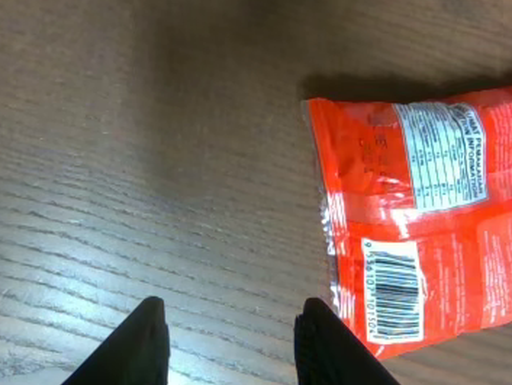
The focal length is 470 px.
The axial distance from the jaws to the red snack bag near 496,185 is 8.6 centimeters.
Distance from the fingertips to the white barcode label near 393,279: 10.9 centimeters.
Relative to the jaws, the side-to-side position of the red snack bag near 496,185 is 10.3 centimeters to the right.
